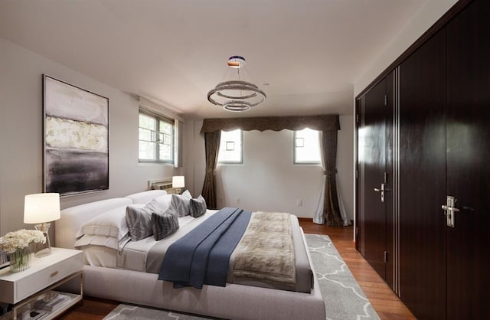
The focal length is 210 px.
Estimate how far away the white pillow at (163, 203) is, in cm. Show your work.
Edges: (153, 200), (171, 200)
True size ~ 25.6 cm
Size in pixels = 171 - 153 = 18 px
Distance from the camera = focal length * true size / size in pixels = 210 * 25.6 / 18 = 298.7 cm
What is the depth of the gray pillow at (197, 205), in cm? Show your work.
Edges: (200, 194), (200, 216)
True size ~ 33.3 cm
Size in pixels = 216 - 194 = 22 px
Distance from the camera = focal length * true size / size in pixels = 210 * 33.3 / 22 = 317.9 cm
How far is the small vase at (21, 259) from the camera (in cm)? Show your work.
Edges: (20, 248), (20, 271)
True size ~ 17.8 cm
Size in pixels = 271 - 248 = 23 px
Distance from the camera = focal length * true size / size in pixels = 210 * 17.8 / 23 = 162.5 cm
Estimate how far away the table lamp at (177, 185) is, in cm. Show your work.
Edges: (178, 175), (178, 194)
True size ~ 38.6 cm
Size in pixels = 194 - 175 = 19 px
Distance from the camera = focal length * true size / size in pixels = 210 * 38.6 / 19 = 426.6 cm
